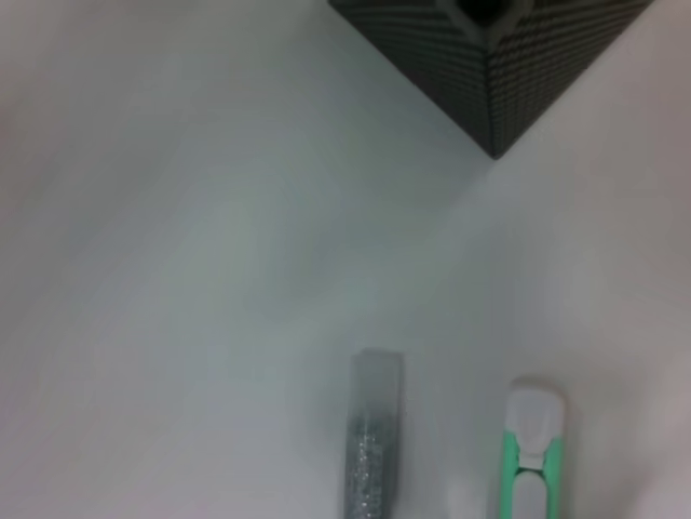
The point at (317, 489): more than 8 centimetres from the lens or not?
Yep
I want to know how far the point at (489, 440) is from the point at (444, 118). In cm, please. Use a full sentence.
The direct distance between the point at (489, 440) and the point at (444, 118) works out to 9.5 centimetres.
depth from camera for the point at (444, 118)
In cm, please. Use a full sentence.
The range from the camera to the point at (444, 118) is 19.4 centimetres.
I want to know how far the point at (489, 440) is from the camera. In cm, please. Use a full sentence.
The point at (489, 440) lies at roughly 19.0 centimetres from the camera.
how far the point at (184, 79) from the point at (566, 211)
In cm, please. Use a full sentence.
Between the point at (184, 79) and the point at (566, 211), the distance is 12.6 centimetres.
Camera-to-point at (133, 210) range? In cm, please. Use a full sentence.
The point at (133, 210) appears at a camera distance of 21.5 centimetres.
